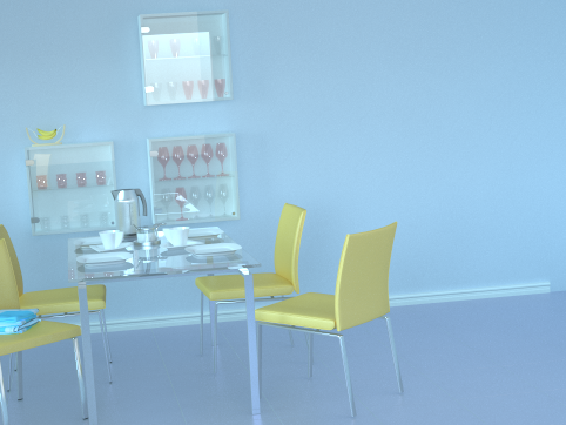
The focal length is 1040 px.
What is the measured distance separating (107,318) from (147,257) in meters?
1.41

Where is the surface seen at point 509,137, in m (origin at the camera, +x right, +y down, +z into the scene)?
(1.23, -0.40, 5.88)

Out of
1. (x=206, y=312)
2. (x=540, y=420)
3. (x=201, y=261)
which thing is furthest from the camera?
(x=206, y=312)

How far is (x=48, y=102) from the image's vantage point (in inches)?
211

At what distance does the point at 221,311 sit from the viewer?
18.5ft

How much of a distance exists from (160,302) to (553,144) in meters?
2.34

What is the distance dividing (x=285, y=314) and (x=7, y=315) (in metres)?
1.08

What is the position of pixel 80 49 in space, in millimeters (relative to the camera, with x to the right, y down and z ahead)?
(-1043, -837, 5359)

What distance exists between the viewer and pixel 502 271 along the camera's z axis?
19.6ft

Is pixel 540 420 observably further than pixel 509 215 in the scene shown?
No

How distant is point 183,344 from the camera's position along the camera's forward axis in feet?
17.0

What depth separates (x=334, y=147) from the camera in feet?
18.7

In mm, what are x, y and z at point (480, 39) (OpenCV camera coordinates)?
(1058, -926, 5789)

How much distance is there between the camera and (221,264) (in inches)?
157

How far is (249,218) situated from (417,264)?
98 cm

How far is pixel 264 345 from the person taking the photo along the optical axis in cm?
509

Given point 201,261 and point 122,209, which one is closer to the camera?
point 201,261

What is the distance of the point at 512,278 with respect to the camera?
5980 mm

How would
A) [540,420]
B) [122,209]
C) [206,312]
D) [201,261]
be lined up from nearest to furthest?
[540,420]
[201,261]
[122,209]
[206,312]

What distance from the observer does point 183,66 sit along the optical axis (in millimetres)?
5320

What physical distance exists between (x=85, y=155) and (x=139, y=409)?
5.31 ft

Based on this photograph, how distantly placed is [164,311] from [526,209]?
6.87 feet

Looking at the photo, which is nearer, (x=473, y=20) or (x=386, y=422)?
(x=386, y=422)
